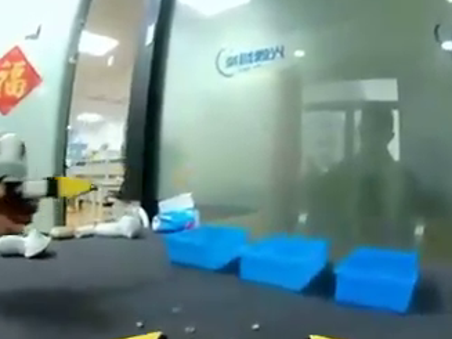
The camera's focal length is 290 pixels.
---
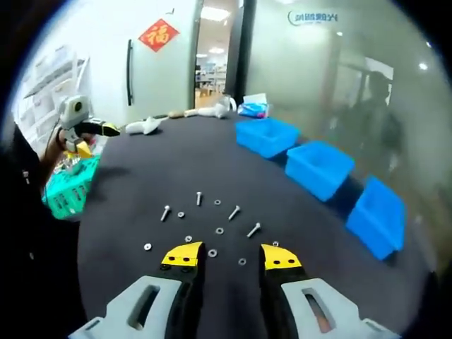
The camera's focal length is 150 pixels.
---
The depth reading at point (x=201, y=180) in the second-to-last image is 0.93 meters.
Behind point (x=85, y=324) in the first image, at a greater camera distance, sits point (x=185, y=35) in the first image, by 0.74 meters.
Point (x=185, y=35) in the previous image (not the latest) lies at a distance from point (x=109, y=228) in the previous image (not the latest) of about 0.73 meters.
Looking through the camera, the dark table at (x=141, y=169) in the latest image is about 0.27 meters away.
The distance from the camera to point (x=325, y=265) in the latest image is 0.14 meters.
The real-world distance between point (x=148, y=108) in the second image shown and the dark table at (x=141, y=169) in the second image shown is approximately 1.52 meters.
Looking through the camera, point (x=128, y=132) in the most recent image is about 0.41 meters away.
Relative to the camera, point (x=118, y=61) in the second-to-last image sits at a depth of 1.38 meters.
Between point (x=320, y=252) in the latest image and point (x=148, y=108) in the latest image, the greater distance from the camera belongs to point (x=148, y=108) in the latest image.
